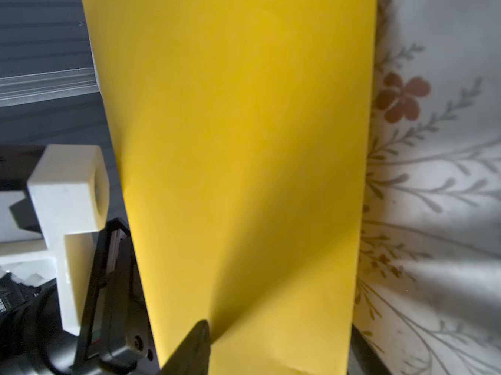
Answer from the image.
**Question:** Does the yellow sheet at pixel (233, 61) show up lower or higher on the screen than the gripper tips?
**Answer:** In the image, the yellow sheet at pixel (233, 61) appears higher than the gripper tips.

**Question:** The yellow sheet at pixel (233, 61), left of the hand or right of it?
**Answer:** It's left for the yellow sheet at pixel (233, 61).

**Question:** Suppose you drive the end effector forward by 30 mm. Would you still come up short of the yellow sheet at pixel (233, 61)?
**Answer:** No

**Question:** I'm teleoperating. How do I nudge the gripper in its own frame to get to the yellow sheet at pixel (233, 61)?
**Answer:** Go 13 mm left, 87 mm up and 16 mm forward.

